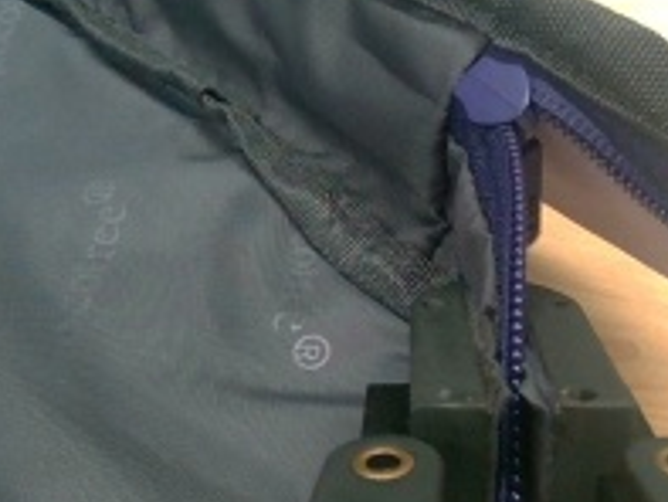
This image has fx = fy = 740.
Prompt: What is the distance between the camera and pixel (584, 303)? Give it in cm. Answer in a sentence.
Response: Relative to the camera, pixel (584, 303) sits at a depth of 21.4 centimetres.

Prompt: i need the depth for pixel (642, 1)
Give it in cm. Answer in a sentence.
Response: Seen from the camera, pixel (642, 1) lies at a depth of 31.3 centimetres.

Prompt: Determine the distance from pixel (435, 429) to pixel (584, 303). Give it in cm. Answer in a sentence.
Response: Going straight from pixel (435, 429) to pixel (584, 303) covers 15.1 centimetres.

Prompt: Can you see whether pixel (435, 429) or pixel (649, 384) is farther from the camera? Answer in a sentence.
Response: Between pixel (649, 384) and pixel (435, 429), the one that lies farther from the camera is pixel (649, 384).

Prompt: Please report the distance between the lens and pixel (571, 290). Give it in cm. Answer in a sentence.
Response: Pixel (571, 290) appears at a camera distance of 21.8 centimetres.

